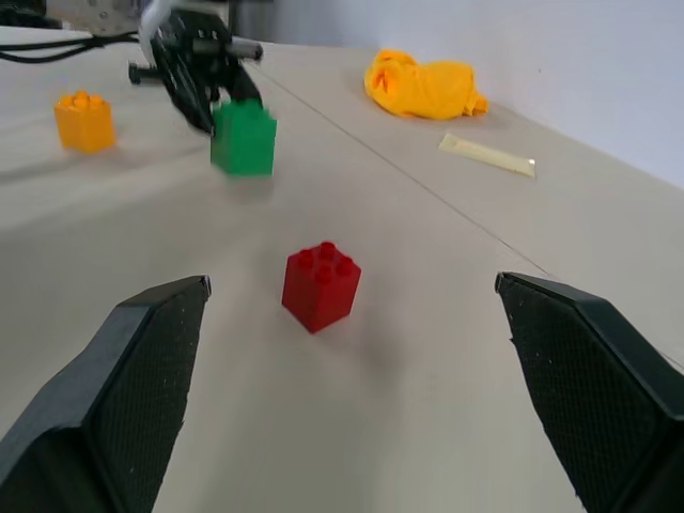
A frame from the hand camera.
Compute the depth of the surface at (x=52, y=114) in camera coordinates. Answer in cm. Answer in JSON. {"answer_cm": 40.8}
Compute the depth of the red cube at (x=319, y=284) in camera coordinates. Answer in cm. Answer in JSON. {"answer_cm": 23.0}
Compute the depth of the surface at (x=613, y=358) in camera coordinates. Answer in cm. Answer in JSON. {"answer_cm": 6.4}
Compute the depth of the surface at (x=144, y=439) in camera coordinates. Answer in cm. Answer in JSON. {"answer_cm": 6.7}
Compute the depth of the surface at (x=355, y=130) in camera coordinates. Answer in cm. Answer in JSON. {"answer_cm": 53.5}
